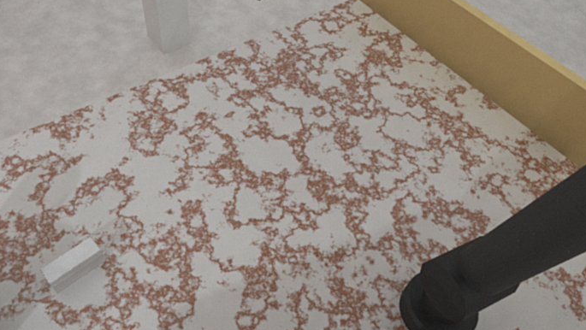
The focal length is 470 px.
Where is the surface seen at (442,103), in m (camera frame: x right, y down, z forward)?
(0.264, -0.109, 0.844)

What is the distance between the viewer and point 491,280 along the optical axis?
457mm

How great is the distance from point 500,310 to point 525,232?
278 mm

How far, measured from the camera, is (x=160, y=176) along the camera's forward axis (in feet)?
2.26

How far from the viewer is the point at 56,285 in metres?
0.56

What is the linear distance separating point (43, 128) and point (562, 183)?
69.5cm

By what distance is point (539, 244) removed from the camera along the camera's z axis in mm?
385

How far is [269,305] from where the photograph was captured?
59.4 centimetres

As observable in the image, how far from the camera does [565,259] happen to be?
1.283 ft

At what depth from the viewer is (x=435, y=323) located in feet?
1.87

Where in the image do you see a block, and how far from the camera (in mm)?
(73, 265), 561 mm

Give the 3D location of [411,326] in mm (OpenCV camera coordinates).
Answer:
(143, 194, 581)

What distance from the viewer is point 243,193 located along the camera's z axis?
68.7 cm

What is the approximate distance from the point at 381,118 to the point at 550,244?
45.5 centimetres
